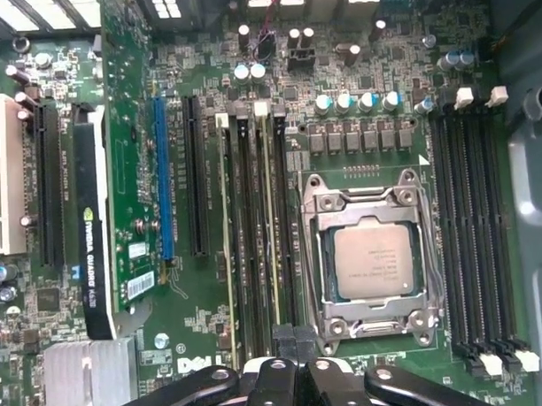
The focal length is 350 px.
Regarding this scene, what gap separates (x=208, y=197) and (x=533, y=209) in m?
0.19

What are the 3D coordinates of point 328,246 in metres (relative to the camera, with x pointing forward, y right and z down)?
(0.198, 0.032, 0.024)

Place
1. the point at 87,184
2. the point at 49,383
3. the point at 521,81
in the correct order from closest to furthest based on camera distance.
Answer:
the point at 87,184 → the point at 49,383 → the point at 521,81

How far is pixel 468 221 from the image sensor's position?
0.20 meters

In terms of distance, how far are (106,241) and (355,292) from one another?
13.1 cm

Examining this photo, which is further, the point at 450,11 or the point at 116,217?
the point at 450,11

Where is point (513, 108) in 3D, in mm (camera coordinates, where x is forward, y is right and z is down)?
(207, 144, -56)

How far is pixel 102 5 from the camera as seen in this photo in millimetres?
133

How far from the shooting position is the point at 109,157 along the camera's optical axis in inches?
5.14

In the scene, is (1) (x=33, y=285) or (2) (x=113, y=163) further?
(1) (x=33, y=285)

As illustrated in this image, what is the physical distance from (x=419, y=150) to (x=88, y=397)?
22.9cm

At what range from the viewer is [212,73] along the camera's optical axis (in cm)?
20.7

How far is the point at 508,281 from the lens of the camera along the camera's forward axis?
203 mm

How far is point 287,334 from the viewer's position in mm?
146

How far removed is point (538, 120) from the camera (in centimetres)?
19.3

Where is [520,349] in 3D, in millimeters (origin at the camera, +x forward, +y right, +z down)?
(190, 137, 81)

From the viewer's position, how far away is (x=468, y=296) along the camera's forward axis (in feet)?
0.66

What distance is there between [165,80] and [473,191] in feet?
0.63

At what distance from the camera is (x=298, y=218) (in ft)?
0.66

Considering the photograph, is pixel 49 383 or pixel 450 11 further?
pixel 450 11

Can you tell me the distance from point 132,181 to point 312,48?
0.423 feet

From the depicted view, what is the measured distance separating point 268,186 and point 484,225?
0.425ft

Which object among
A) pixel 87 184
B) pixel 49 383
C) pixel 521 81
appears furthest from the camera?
pixel 521 81
